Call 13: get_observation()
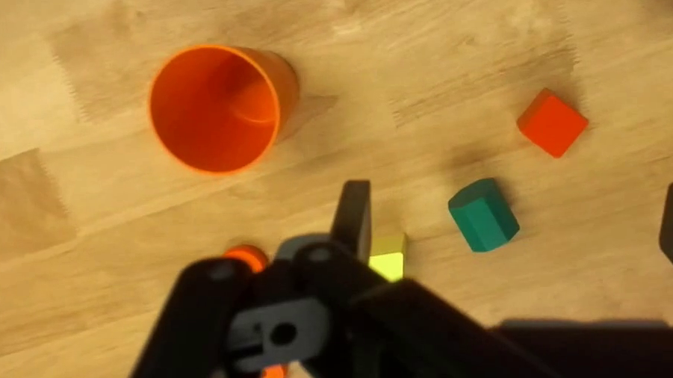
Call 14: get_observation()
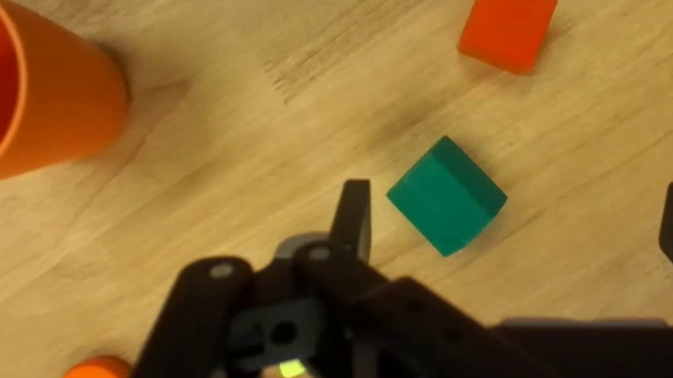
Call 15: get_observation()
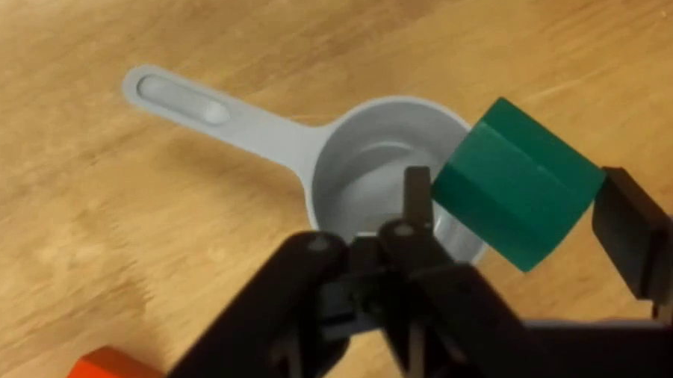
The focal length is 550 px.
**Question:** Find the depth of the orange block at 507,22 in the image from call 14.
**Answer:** Roughly 23.0 cm from the viewpoint.

